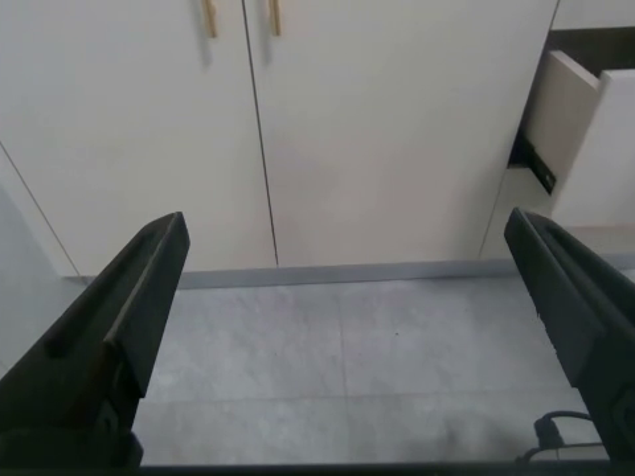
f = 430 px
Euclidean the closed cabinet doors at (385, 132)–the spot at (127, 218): 49.0 cm
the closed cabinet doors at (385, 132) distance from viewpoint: 69.3 cm
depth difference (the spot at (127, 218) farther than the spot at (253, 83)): 16.1 cm
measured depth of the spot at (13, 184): 72.5 cm
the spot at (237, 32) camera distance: 58.1 cm
